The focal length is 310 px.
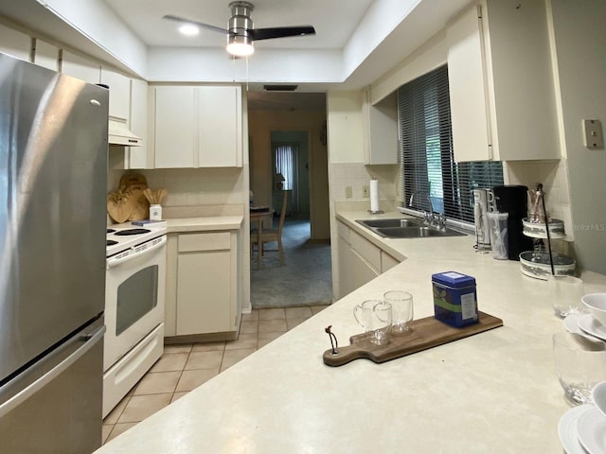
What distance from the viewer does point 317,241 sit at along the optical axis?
622 centimetres

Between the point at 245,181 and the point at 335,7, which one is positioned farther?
the point at 245,181

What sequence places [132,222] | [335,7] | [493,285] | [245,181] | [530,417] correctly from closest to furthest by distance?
[530,417], [493,285], [335,7], [132,222], [245,181]

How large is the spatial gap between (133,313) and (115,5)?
201 centimetres

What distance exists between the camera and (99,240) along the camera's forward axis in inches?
52.8

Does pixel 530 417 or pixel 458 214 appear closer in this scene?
pixel 530 417

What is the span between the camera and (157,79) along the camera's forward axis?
2658mm

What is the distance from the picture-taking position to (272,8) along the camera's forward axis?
2123 mm

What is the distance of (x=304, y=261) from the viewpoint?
4.88 m

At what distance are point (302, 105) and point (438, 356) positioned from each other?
5.53 metres

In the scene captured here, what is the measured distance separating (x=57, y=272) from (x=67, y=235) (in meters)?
0.14

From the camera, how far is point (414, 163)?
9.52 ft

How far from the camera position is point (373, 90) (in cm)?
299

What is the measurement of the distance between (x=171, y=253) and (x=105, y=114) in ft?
4.11

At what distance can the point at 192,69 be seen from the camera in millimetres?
2709

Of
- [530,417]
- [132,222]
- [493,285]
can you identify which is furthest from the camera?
[132,222]

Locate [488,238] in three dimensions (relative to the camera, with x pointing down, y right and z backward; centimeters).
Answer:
(6, 96, -160)

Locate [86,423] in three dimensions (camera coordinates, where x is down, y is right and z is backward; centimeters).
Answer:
(81, -89, -127)

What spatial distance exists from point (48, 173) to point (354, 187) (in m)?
2.62

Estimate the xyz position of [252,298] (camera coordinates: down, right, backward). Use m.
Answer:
(0.80, -0.56, -3.44)

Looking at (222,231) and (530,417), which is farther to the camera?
(222,231)

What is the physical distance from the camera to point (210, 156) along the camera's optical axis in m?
2.77

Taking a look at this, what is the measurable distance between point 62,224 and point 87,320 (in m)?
0.44
